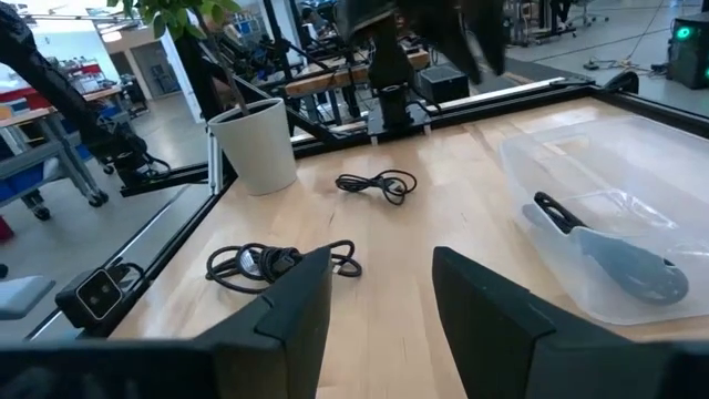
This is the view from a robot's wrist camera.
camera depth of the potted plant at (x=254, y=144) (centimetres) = 59.6
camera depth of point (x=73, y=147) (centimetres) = 363.4
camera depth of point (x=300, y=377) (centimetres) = 6.6
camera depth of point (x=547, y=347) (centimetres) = 5.5
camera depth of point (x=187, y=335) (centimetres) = 35.5
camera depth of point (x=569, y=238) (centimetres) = 24.8
